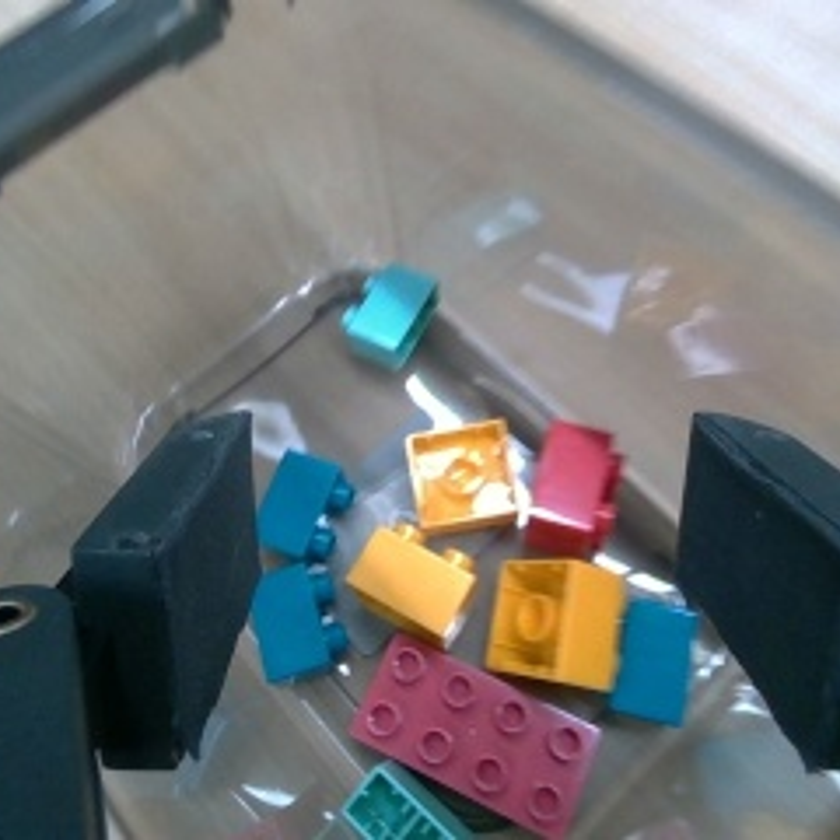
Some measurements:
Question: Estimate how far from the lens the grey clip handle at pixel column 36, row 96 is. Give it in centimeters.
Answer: 18.9 cm.

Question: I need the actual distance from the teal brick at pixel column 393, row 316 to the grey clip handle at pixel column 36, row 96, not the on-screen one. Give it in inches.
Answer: 4.8 in.

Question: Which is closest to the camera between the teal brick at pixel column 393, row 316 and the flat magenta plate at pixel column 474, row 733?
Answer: The flat magenta plate.

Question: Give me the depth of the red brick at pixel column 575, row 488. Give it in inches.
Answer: 8.5 in.

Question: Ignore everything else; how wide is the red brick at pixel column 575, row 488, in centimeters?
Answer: 2.4 cm.

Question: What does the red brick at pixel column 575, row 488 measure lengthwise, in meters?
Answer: 0.037 m.

